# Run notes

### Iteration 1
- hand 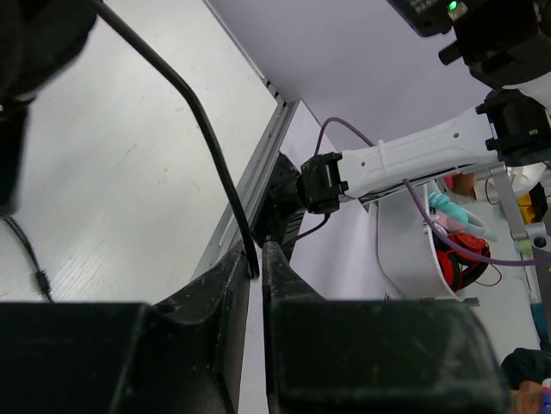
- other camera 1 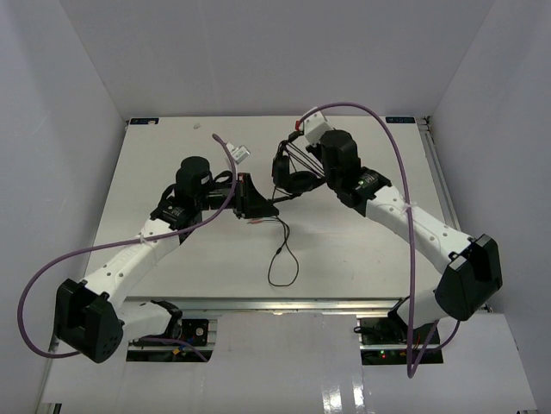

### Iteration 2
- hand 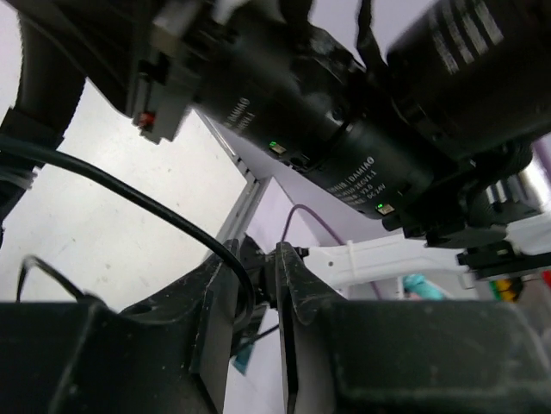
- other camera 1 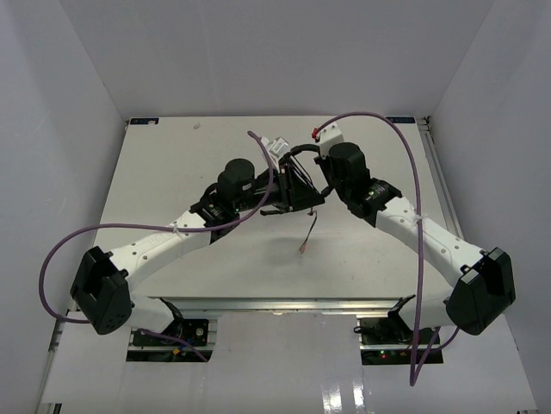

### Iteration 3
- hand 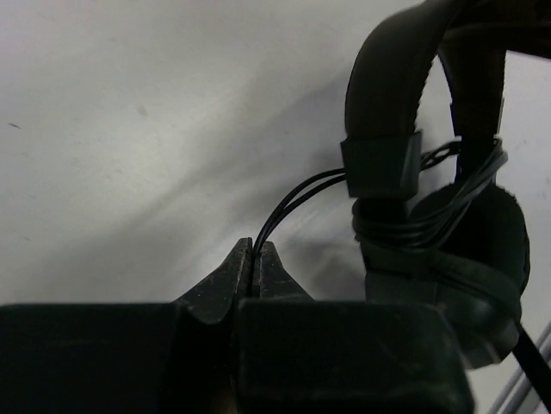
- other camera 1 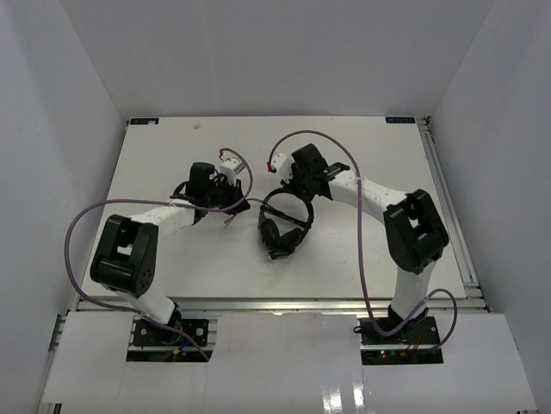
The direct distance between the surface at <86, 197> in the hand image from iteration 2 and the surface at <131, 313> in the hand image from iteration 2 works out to 38 centimeters.
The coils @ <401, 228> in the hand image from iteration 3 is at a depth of 15 centimeters.
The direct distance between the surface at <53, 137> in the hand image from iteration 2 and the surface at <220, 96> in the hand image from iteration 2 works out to 12 centimeters.
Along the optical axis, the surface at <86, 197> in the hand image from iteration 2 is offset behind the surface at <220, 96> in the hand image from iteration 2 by 27 centimeters.
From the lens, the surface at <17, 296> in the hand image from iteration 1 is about 29 centimeters away.
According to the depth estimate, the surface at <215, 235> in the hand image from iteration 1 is 48 centimeters from the camera.
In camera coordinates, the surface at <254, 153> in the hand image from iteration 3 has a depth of 22 centimeters.
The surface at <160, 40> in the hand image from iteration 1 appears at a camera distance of 49 centimeters.
